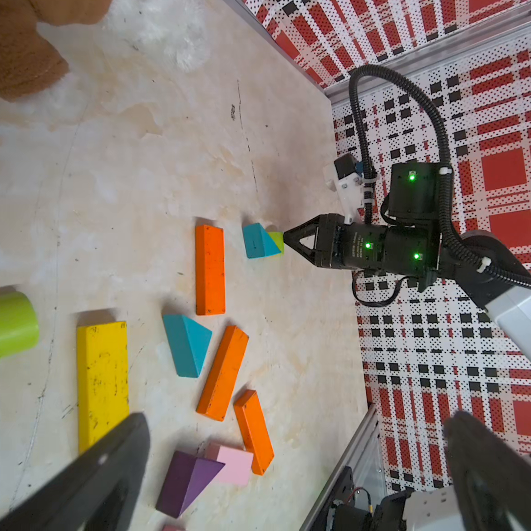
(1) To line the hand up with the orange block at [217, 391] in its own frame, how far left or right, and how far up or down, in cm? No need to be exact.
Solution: The sideways and vertical offset from the gripper's axis to the orange block at [217, 391] is 8 centimeters left and 17 centimeters down.
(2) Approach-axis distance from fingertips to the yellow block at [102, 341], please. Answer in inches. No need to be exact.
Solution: In the pointing direction, the distance still to close between the jaws and the yellow block at [102, 341] is 4 inches.
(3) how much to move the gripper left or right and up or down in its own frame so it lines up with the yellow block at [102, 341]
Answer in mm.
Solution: In the tool frame, pointing the fingers straight at the yellow block at [102, 341] calls for a shift of 140 millimeters left and 63 millimeters down.
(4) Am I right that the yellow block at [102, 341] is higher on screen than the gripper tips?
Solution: Yes.
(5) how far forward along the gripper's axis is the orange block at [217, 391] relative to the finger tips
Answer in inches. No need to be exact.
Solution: The approach-axis offset between the TCP and the orange block at [217, 391] is 6 inches.
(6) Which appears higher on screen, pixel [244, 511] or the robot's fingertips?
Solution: The robot's fingertips are higher in the picture.
